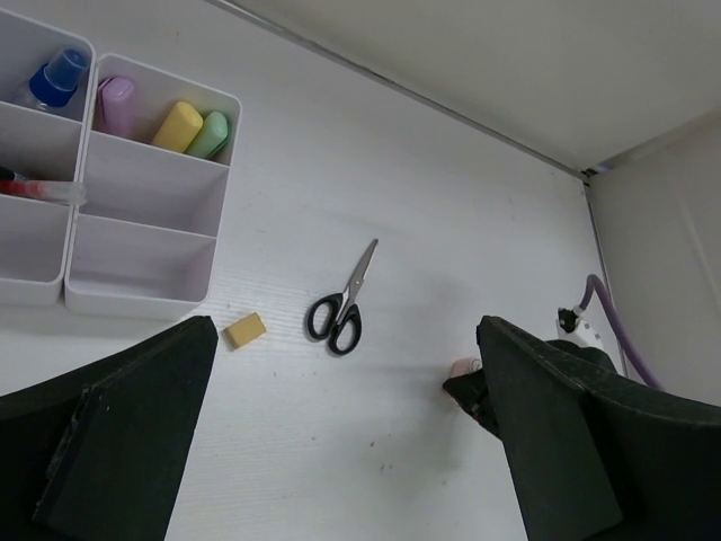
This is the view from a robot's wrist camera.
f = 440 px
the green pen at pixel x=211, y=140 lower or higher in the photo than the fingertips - higher
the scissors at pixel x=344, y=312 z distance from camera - 0.485m
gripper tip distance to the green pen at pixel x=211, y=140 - 0.246m
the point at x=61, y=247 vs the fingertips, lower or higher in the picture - higher
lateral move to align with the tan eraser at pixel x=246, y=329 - left by 0.103m
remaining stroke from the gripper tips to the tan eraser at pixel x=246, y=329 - 0.139m
